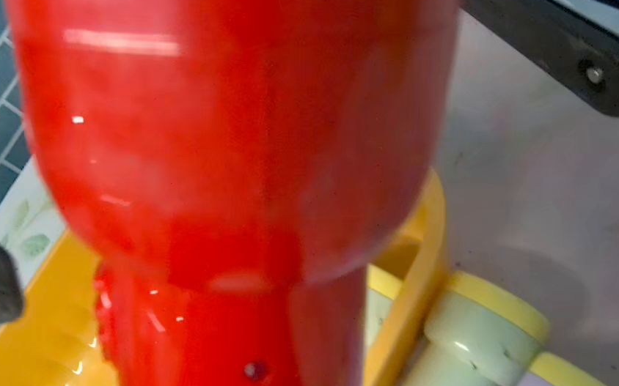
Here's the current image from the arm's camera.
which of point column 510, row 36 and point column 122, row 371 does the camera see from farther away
point column 510, row 36
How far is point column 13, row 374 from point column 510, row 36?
15.9 in
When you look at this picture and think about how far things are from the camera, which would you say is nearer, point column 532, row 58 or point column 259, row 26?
point column 259, row 26
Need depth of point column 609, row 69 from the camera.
10.6 in
